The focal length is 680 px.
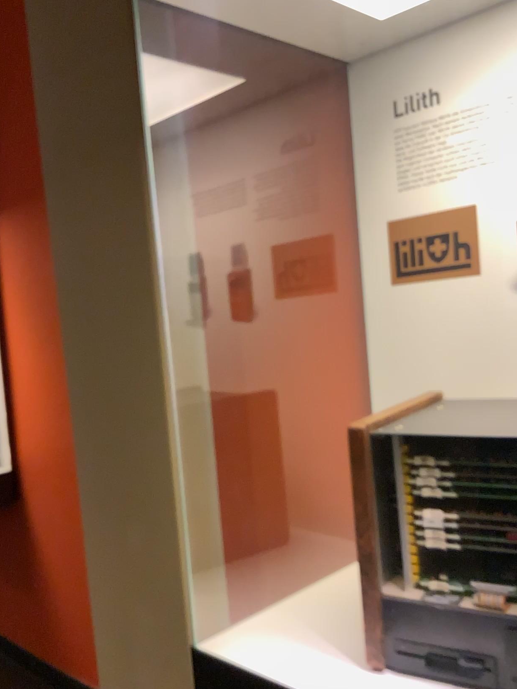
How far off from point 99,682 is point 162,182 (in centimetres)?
168

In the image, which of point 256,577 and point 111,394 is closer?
point 256,577

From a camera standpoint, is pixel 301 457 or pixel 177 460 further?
pixel 301 457

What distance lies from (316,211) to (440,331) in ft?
1.44

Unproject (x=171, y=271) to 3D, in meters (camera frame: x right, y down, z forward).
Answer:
(-0.25, -0.21, 1.96)

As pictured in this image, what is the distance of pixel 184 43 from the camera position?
188cm

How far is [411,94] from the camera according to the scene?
141cm

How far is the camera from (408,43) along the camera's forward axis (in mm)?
1408

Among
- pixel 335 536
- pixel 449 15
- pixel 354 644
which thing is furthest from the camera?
pixel 335 536

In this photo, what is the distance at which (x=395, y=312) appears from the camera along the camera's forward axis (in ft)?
4.87

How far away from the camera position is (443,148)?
1.38 m

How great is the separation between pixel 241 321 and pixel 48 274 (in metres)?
1.72

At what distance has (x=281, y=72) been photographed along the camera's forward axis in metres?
1.70

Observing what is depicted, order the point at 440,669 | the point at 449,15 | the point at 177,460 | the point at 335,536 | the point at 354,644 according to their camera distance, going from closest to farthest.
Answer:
the point at 440,669, the point at 354,644, the point at 449,15, the point at 177,460, the point at 335,536

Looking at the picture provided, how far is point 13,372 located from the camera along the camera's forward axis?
112 inches

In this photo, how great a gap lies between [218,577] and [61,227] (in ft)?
4.01

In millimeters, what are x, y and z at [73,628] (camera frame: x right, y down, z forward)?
(-735, 1128, 2686)

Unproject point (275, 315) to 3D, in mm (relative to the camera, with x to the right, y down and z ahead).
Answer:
(44, -73, 1738)

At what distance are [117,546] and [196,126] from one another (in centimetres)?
131

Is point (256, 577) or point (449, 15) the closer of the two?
point (449, 15)

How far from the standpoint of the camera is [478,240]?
134cm

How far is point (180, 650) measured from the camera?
6.39ft

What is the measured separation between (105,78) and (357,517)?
1.52m
